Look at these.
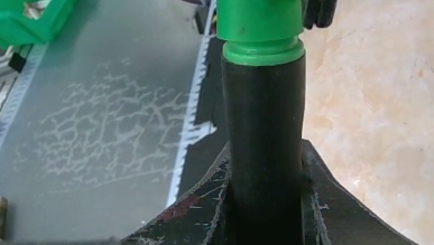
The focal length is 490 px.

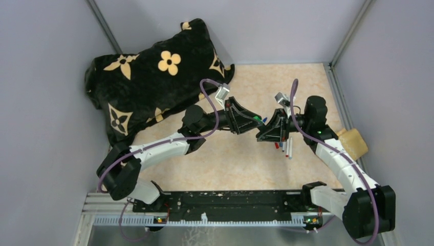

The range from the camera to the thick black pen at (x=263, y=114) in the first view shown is 90 mm.
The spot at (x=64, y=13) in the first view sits 864 mm from the camera.
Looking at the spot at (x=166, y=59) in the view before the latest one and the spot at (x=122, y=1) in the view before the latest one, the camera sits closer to the spot at (x=166, y=59) in the view before the latest one.
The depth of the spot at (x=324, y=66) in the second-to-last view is 490 mm.
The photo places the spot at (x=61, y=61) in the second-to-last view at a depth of 804 mm.
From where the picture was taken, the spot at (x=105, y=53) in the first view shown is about 742 mm away.
